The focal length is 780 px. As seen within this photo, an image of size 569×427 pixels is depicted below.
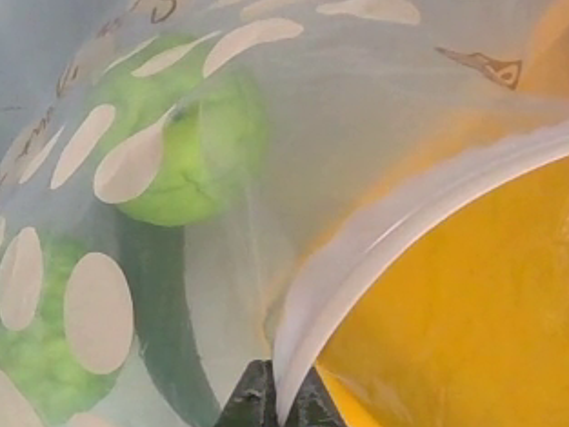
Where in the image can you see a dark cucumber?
(162, 320)

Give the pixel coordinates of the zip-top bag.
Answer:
[117,211]

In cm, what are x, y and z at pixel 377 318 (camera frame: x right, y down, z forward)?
(4.3, 4.9, 35.9)

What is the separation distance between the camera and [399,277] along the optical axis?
364 mm

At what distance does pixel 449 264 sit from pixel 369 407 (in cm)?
7.8

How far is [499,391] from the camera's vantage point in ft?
1.204

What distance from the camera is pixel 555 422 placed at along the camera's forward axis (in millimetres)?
372

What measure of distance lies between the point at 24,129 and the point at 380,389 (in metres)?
0.194

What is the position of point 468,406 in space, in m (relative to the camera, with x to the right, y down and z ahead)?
(0.087, 0.091, 0.363)

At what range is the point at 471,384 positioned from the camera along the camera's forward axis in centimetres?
36.4

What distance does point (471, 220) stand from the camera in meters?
0.374

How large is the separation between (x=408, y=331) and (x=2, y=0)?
0.230 metres

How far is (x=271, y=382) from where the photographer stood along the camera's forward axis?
12.7cm

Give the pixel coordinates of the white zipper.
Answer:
[462, 184]

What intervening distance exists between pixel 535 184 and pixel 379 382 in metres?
0.124

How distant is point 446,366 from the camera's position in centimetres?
36.3

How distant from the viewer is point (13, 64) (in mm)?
339
